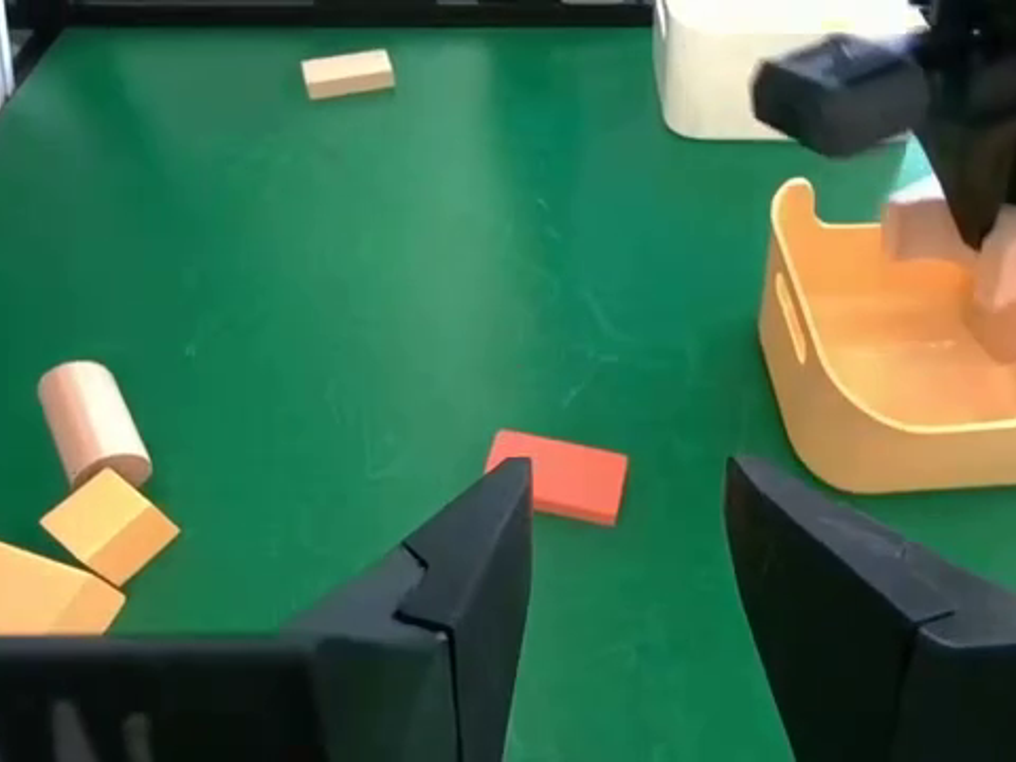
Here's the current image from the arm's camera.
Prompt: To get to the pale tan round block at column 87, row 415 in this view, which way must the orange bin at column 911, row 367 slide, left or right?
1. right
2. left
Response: 2

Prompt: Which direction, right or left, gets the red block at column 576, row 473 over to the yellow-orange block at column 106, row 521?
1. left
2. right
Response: 1

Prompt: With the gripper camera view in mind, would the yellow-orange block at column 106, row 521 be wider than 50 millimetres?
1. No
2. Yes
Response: 1

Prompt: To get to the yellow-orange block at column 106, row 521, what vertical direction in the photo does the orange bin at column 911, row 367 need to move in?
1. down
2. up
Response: 1

